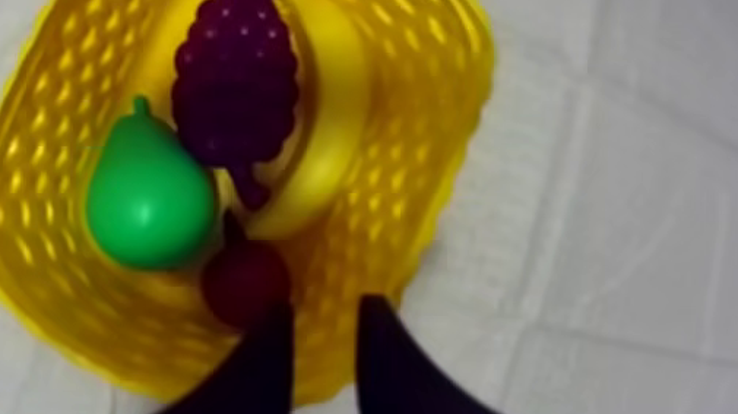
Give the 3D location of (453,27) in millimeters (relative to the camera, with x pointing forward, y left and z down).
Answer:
(237, -37, -78)

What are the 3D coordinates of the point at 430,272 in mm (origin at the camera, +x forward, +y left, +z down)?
(329, -36, 38)

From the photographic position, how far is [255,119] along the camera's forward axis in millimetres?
252

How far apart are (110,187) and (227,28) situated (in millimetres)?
89

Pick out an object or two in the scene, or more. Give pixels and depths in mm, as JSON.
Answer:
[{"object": "banana", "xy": [329, 132], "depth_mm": 285}, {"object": "small red fruit", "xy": [246, 281], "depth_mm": 265}, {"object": "yellow basket", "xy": [439, 72], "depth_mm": 252}, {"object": "green pear", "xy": [146, 198], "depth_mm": 236}]

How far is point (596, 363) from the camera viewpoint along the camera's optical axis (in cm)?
36.0

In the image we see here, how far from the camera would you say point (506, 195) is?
0.339m

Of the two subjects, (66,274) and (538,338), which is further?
(538,338)

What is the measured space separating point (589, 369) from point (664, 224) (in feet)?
0.381

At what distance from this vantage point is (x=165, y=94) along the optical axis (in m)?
0.283

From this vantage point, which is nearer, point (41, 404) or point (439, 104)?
point (439, 104)

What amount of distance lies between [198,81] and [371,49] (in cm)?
9.1

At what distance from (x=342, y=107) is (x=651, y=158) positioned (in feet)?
0.750

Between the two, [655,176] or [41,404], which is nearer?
[41,404]

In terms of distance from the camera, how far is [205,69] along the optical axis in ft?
0.795

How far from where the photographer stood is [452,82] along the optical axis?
0.245 m

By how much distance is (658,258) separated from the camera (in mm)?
371

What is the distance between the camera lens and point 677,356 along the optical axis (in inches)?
14.97
